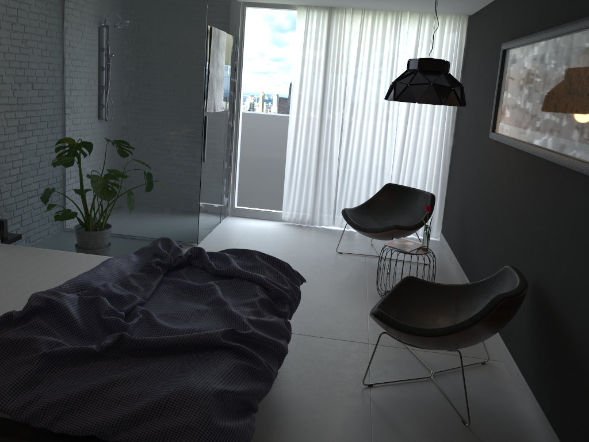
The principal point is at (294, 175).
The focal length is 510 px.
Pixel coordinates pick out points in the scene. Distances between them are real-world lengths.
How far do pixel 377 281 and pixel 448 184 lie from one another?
6.49 feet

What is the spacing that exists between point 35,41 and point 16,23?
28 cm

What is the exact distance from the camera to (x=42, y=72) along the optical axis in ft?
15.0

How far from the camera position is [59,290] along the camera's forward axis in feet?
7.50

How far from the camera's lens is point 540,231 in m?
2.85

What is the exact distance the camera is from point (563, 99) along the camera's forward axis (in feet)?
8.81

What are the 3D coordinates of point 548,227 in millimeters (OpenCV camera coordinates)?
(1372, 281, 2745)

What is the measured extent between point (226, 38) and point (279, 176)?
1.72 metres

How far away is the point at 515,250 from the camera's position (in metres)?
3.23

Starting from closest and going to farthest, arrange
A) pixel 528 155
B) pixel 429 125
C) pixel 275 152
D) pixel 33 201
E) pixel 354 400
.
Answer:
pixel 354 400
pixel 528 155
pixel 33 201
pixel 429 125
pixel 275 152

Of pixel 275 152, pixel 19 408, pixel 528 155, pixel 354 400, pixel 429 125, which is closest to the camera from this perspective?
pixel 19 408

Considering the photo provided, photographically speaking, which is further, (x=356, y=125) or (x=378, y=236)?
(x=356, y=125)

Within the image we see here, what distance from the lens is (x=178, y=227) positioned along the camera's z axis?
16.4 feet

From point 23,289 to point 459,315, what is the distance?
249cm

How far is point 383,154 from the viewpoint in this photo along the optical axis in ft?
18.8

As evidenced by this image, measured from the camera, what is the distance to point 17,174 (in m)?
4.36

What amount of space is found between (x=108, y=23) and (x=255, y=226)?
103 inches

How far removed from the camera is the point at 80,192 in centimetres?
421

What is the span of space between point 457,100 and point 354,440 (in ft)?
7.62

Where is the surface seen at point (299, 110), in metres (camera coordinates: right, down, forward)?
(0.06, -0.73, 5.76)

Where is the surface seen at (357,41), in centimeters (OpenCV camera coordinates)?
(70, -149, 562)

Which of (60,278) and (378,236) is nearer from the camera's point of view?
(60,278)

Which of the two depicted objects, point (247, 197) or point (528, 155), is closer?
point (528, 155)
